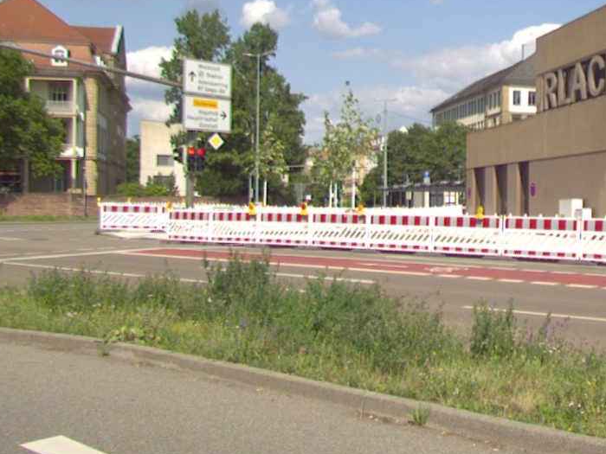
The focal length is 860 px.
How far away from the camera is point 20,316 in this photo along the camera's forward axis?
10675mm

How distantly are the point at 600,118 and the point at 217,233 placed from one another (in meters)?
14.1

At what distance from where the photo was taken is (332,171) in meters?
41.9

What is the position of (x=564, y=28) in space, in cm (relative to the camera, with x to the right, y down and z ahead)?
(929, -690, 2946)

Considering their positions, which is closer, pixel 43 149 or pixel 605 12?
pixel 605 12

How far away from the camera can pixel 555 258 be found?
19572 mm

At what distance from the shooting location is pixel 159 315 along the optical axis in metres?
8.31

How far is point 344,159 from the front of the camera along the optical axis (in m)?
33.5

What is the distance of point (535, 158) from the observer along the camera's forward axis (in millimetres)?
32468

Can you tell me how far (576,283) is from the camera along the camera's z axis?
1462 centimetres

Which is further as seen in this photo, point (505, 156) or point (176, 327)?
point (505, 156)

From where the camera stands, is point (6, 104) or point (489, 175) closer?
point (489, 175)

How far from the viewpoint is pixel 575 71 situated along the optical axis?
28739 millimetres

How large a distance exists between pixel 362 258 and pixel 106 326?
13234 mm

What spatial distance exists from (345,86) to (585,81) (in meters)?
9.52

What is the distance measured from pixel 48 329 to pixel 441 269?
10.1 m

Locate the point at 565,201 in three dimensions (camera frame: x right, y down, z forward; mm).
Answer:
(9284, -863, 29579)

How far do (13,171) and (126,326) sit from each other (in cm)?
7975

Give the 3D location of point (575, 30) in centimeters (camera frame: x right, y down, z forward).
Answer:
(935, -659, 2846)

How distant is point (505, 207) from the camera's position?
36812mm

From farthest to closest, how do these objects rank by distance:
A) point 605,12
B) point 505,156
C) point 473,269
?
point 505,156 > point 605,12 > point 473,269

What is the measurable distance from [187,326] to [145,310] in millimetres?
633

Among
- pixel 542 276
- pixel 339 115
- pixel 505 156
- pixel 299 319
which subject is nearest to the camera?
pixel 299 319
